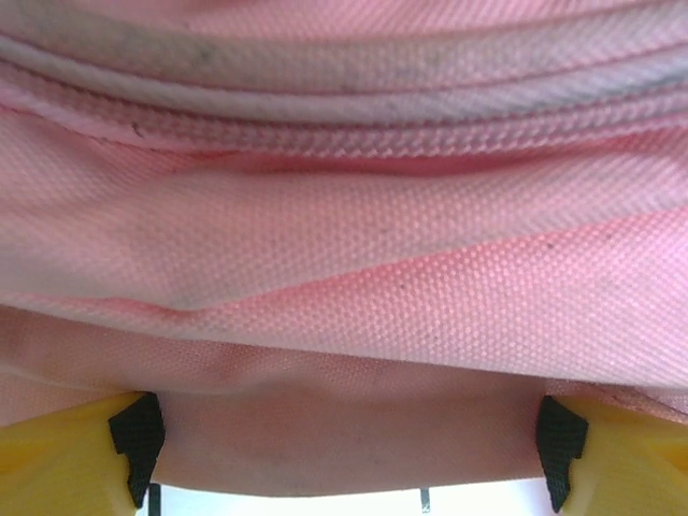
**Question:** Out of the surface at (80, 373) and the surface at (572, 280), which is closer in?
Options: the surface at (572, 280) | the surface at (80, 373)
**Answer:** the surface at (572, 280)

**Question:** I'd like the distance from the camera to the surface at (100, 276).
Options: 8.9 cm | 6.2 cm | 4.3 cm | 3.0 cm
**Answer:** 6.2 cm

**Question:** What's the z-distance of the surface at (185, 143) from the camera?
Options: 25.3 cm | 6.4 cm | 3.2 cm | 12.7 cm
**Answer:** 6.4 cm

**Question:** From the camera, how far is the surface at (412, 242)?
Options: 10.2 cm | 3.5 cm | 17.4 cm | 6.0 cm
**Answer:** 6.0 cm

**Question:** What distance is the surface at (657, 440) from the camera at?
Options: 21.6 cm | 12.3 cm | 37.9 cm | 7.0 cm
**Answer:** 7.0 cm

**Question:** Compute the norm of the vector from the surface at (80, 373) to the surface at (572, 280).
Options: 57.5 cm | 17.0 cm | 31.3 cm | 9.3 cm
**Answer:** 9.3 cm

**Question:** What's the range from the camera to the surface at (430, 328)?
Options: 6.5 cm | 11.5 cm | 3.6 cm
**Answer:** 6.5 cm

